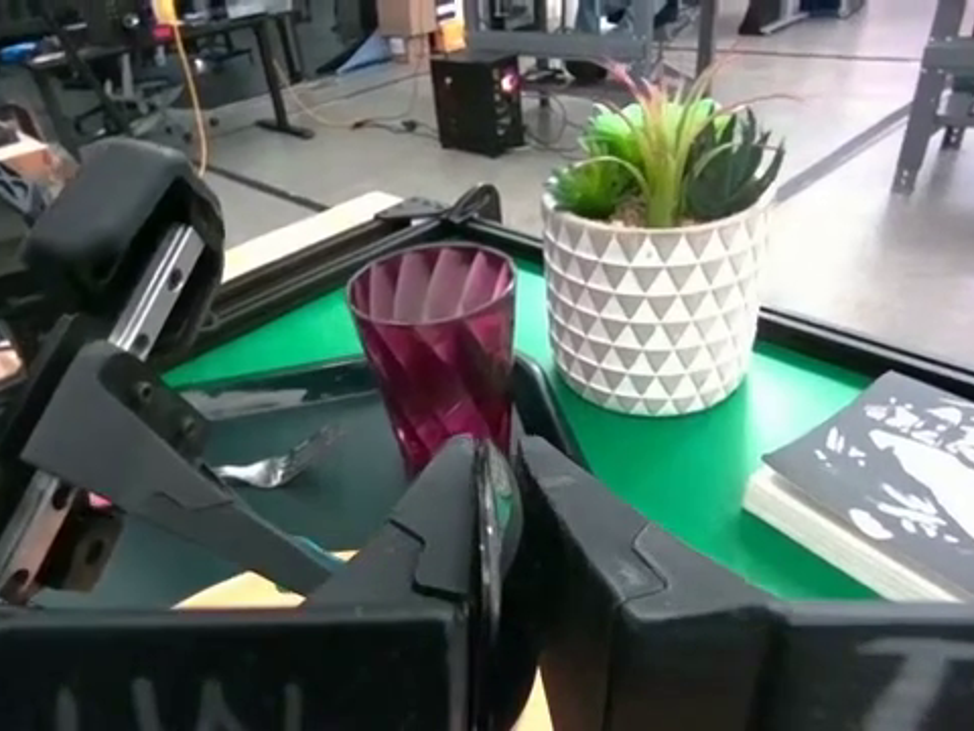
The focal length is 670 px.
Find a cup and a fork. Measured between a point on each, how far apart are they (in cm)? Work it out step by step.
Cup: at (433, 295), depth ≈ 38.3 cm
Fork: at (264, 476), depth ≈ 39.6 cm
Difference in the image plane ≈ 14.6 cm
Depth difference = 39.6 − 38.3 = 1.3 cm
Total distance = √(difference in the image plane² + depth difference²) = √(14.6² + 1.3²) = 14.7 cm
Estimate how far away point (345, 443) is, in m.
0.414
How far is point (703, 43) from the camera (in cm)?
321.2
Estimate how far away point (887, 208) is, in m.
2.382
